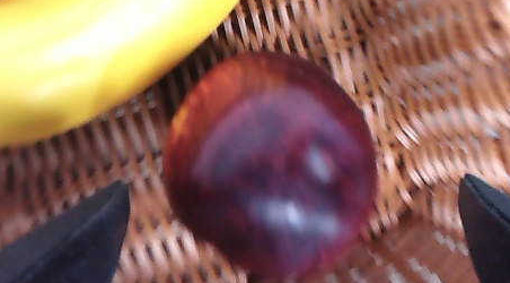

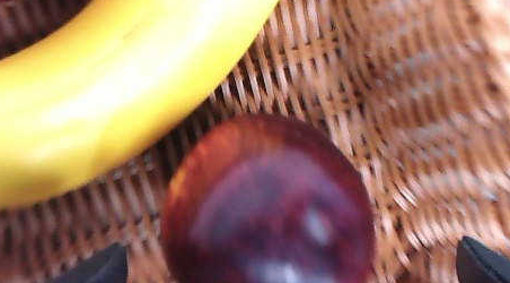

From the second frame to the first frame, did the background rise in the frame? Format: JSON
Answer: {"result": "yes"}
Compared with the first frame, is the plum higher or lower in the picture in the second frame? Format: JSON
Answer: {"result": "lower"}
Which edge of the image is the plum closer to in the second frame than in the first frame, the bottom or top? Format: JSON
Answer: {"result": "bottom"}
